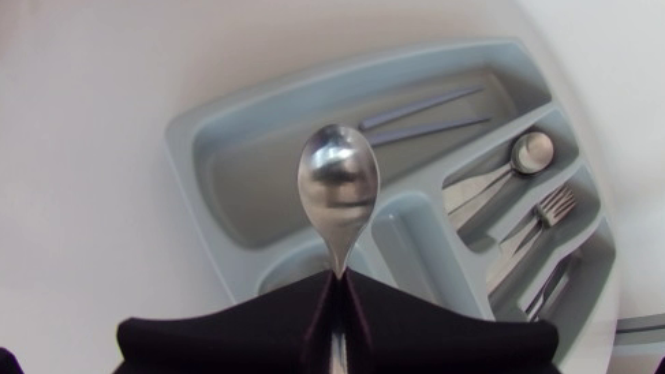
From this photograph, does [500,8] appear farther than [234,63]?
Yes

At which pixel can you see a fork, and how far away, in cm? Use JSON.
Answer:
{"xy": [540, 217], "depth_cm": 26.3}

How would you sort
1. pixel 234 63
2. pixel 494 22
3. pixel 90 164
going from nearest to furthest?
pixel 90 164
pixel 234 63
pixel 494 22

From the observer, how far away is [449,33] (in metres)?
0.32

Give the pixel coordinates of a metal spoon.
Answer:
(339, 190)

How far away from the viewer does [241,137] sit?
184 millimetres

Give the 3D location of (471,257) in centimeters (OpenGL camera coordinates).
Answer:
(8.4, -4.2, -17.0)

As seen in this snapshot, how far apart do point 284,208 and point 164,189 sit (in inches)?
2.97

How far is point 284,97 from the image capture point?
0.17 metres

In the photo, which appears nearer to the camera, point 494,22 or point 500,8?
point 494,22

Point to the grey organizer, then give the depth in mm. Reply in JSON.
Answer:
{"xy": [212, 169], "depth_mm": 178}

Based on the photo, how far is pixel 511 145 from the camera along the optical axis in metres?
0.28

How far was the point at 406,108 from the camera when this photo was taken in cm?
24.6

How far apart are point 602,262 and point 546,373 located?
1.117 feet

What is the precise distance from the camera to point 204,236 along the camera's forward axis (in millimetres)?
138

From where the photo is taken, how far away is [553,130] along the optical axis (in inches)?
10.67

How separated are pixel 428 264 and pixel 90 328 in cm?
21.1

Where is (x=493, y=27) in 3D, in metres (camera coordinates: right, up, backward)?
(0.239, 0.241, -0.376)

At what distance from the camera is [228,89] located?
20.0cm

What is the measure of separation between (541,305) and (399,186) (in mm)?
203
